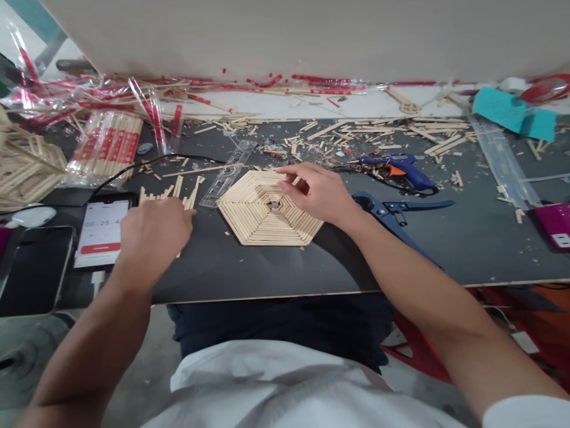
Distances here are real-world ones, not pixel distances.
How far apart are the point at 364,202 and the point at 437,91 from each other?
44.1 cm

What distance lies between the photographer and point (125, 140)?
323 millimetres

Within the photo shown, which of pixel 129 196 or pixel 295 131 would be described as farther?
pixel 295 131

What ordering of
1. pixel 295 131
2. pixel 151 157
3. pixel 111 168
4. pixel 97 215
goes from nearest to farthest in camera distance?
pixel 97 215 < pixel 111 168 < pixel 151 157 < pixel 295 131

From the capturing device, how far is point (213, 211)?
0.313 meters

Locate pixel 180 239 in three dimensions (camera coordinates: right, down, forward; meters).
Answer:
(-0.125, 0.040, 0.211)

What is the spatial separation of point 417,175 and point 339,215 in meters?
0.205

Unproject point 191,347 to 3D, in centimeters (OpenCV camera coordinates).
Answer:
(-17.9, 33.9, 33.7)

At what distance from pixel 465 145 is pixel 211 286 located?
2.018 ft

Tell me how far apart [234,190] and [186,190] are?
3.40 inches

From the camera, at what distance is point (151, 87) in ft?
1.144

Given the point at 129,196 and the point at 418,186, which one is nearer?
the point at 129,196

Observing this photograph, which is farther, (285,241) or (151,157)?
(151,157)

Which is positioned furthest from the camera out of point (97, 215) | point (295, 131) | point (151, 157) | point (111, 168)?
point (295, 131)

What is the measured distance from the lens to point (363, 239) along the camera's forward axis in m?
0.274

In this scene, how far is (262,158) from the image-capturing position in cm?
37.2

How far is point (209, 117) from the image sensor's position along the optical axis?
15.46 inches

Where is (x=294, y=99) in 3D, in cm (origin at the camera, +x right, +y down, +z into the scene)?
(1.8, -34.5, 44.3)

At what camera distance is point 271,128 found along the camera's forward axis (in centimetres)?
40.8

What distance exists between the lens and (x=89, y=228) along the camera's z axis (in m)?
0.253

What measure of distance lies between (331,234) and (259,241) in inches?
4.76

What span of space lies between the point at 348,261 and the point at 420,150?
0.344 meters

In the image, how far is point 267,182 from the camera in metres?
0.338
